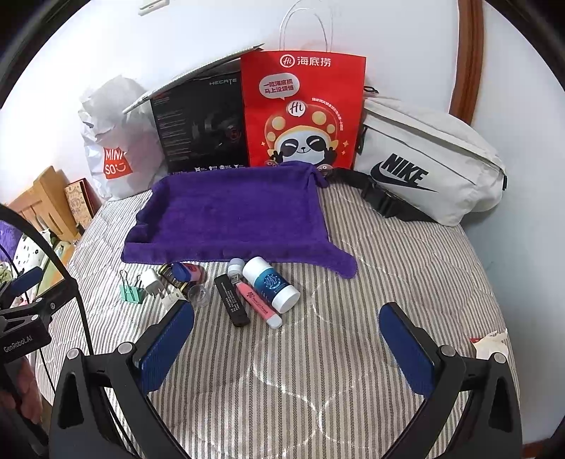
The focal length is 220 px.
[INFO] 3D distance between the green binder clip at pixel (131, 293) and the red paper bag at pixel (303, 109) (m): 0.437
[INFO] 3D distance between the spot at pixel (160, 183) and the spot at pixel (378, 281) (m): 0.465
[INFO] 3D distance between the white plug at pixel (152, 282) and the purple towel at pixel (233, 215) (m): 0.182
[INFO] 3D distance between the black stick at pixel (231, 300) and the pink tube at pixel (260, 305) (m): 0.039
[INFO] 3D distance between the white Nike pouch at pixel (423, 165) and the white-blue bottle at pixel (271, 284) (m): 0.340
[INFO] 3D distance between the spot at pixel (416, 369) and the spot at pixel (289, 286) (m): 0.198
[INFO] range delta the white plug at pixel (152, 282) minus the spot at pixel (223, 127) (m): -0.132
